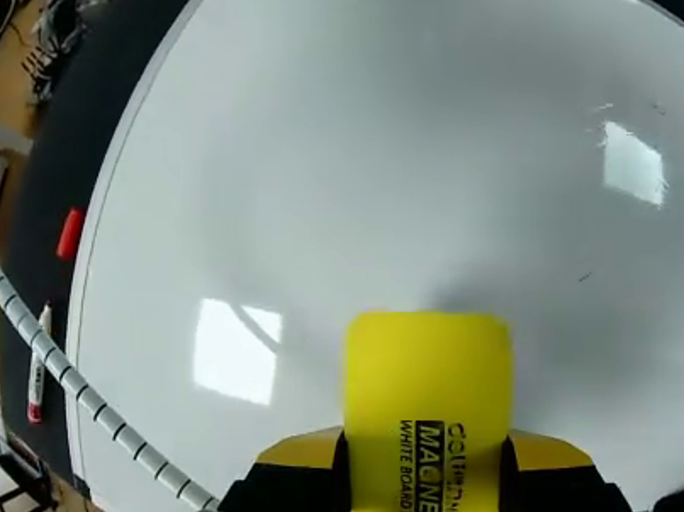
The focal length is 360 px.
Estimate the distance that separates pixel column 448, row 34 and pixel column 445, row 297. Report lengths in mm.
A straight line from pixel column 448, row 34 to pixel column 445, row 297 would be 178 millimetres long.

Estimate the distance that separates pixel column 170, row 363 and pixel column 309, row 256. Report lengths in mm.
A straight line from pixel column 170, row 363 to pixel column 309, row 256 would be 113 millimetres long.

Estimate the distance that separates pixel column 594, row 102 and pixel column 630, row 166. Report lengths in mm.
A straight line from pixel column 594, row 102 to pixel column 630, row 166 would be 52 millimetres long.

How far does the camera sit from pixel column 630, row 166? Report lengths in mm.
From the viewpoint of this photo, pixel column 630, row 166 is 176 millimetres away.

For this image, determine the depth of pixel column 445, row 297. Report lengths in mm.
From the lens, pixel column 445, row 297 is about 184 millimetres away.

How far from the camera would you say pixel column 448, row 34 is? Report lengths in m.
The range from the camera to pixel column 448, row 34 is 0.205 metres.

